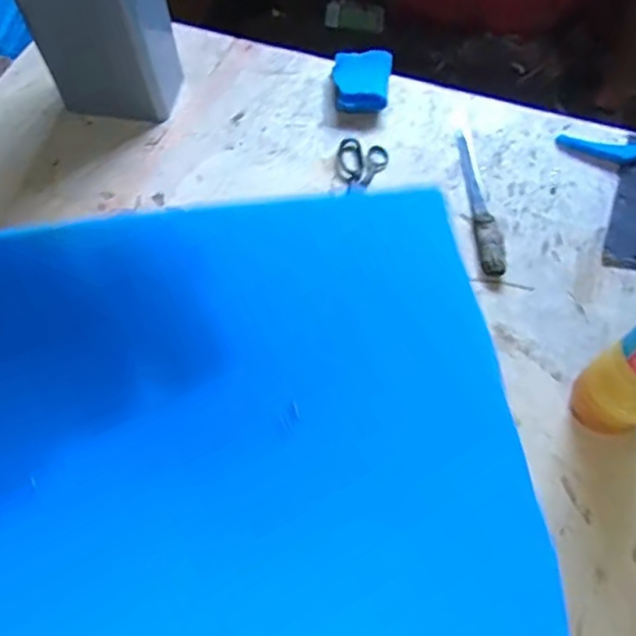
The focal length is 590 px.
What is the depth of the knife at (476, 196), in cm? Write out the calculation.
Edges: (464, 132), (495, 277)
Physical size across the view ≈ 18.9 cm
Size in the image = √((495 - 464)² + (277 - 132)²) = 148 px
Distance = focal length × physical size / size in the image = 590 × 18.9 / 148 = 75.3 cm
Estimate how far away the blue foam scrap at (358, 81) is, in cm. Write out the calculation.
Edges: (366, 51), (366, 113)
Physical size across the view ≈ 8.9 cm
Size in the image = 113 - 51 = 62 px
Distance = focal length × physical size / size in the image = 590 × 8.9 / 62 = 84.7 cm
